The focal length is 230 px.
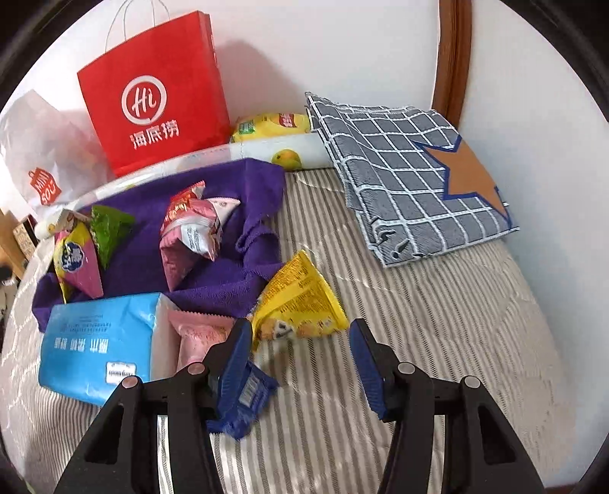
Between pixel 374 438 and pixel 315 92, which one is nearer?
pixel 374 438

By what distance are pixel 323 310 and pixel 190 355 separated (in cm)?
9.9

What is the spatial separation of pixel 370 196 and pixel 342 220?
0.05 meters

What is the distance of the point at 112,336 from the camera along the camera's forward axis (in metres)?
0.12

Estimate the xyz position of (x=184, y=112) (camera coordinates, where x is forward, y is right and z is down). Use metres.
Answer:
(0.260, -0.172, -0.224)

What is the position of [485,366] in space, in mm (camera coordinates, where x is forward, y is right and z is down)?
(146, 167, 92)

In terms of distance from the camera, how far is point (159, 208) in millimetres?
279

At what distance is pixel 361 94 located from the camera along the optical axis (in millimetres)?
379

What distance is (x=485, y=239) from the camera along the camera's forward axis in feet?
0.72

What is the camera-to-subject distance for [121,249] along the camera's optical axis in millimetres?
238

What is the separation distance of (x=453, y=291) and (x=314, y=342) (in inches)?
5.77

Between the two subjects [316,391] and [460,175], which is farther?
[460,175]

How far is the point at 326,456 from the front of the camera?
11.9cm

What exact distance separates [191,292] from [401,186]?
245 mm

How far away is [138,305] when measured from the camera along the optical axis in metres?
0.13

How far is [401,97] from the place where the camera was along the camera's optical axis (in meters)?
0.38

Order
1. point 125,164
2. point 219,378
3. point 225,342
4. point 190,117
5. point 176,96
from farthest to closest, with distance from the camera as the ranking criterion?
point 125,164, point 190,117, point 176,96, point 225,342, point 219,378

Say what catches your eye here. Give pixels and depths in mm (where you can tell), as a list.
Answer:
- yellow chip bag [270,127]: 340 mm
- grey checked cushion [411,167]: 272 mm
- striped bedding [437,311]: 185 mm
- yellow packet [300,300]: 153 mm
- light-blue box [99,342]
- red paper bag [152,99]: 228 mm
